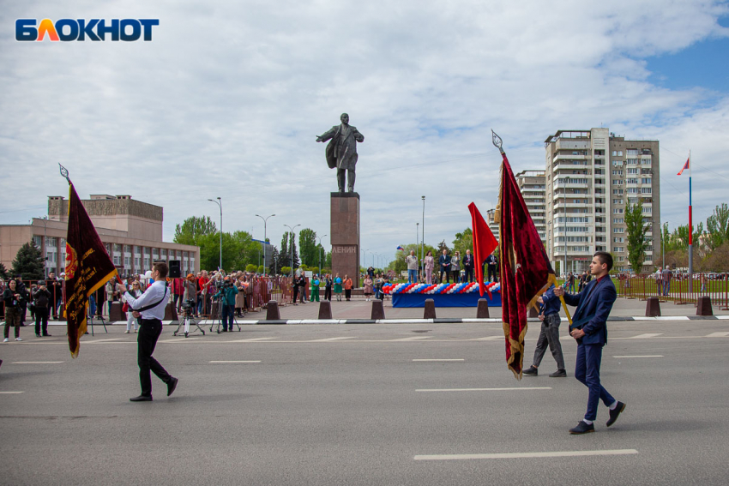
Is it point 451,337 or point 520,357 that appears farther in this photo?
point 451,337

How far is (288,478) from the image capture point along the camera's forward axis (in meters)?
4.77

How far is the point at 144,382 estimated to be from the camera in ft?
25.7

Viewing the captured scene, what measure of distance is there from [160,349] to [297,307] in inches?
659

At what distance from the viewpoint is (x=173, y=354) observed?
1271cm

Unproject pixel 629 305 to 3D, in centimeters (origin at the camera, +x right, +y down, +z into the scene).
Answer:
(1269, 300, 2855)

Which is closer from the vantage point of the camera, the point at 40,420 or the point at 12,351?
the point at 40,420

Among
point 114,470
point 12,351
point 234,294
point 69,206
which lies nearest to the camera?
point 114,470

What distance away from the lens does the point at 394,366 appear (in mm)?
10773

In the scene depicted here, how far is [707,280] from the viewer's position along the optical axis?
2992cm

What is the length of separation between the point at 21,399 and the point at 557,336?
794 centimetres

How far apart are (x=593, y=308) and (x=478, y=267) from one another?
12.0 meters

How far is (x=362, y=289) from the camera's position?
40.0 meters

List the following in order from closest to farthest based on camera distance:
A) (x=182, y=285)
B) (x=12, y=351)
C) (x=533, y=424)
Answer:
(x=533, y=424)
(x=12, y=351)
(x=182, y=285)

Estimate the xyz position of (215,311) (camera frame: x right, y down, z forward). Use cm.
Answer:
(-540, 249, 2159)

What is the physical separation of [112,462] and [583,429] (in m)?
4.50

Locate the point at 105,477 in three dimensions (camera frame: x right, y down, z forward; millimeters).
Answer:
(-2133, 1925, 4895)

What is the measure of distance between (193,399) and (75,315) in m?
2.58

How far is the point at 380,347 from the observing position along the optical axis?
45.0 ft

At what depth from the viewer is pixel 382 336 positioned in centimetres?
1633

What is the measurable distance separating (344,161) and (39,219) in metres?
58.0

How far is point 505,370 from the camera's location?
10125 millimetres

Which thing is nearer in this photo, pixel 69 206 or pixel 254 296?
pixel 69 206
